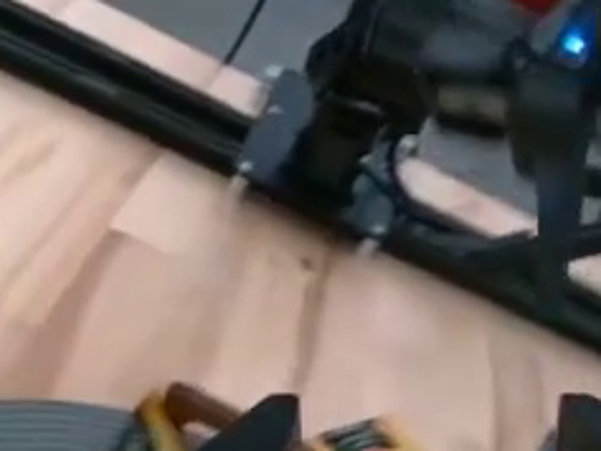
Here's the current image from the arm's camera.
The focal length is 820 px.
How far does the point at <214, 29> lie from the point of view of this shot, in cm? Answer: approximately 307.6 cm
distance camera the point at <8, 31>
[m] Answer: approximately 0.637 m
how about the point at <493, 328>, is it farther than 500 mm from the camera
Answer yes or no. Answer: yes
